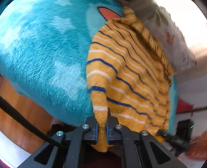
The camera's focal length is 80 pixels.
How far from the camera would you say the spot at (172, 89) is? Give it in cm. 40.1 centimeters
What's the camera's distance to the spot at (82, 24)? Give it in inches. 5.7 inches
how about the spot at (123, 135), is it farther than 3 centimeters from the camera Yes
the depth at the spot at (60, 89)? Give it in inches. 3.7 inches
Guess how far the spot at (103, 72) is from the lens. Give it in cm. 11.5 centimeters
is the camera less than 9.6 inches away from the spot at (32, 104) No
